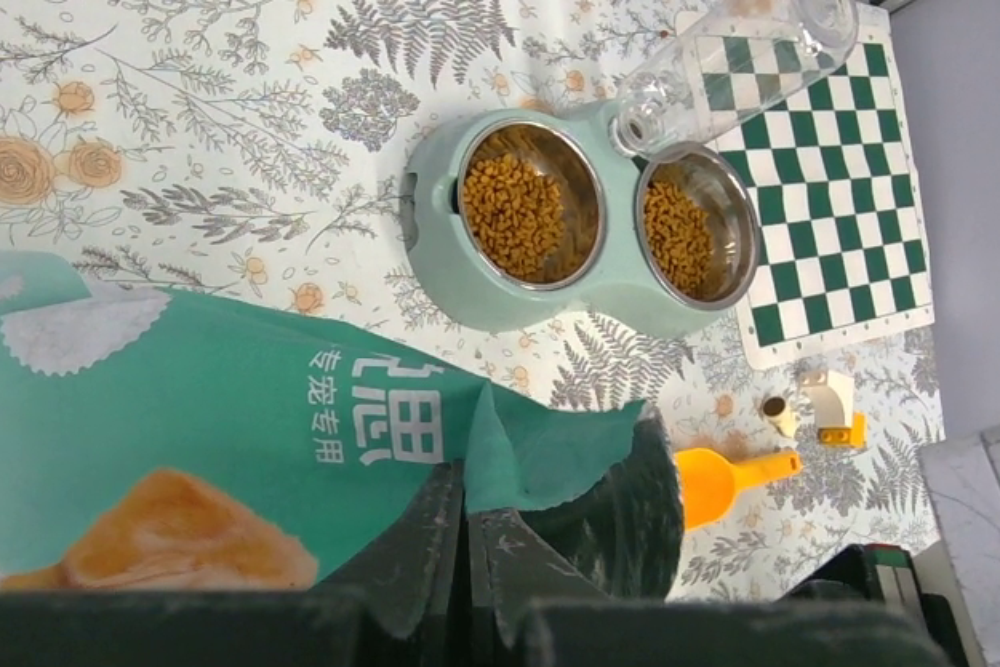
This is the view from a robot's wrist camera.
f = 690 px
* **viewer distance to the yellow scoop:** 21 in
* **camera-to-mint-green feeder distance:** 20 in
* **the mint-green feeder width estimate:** 6 in
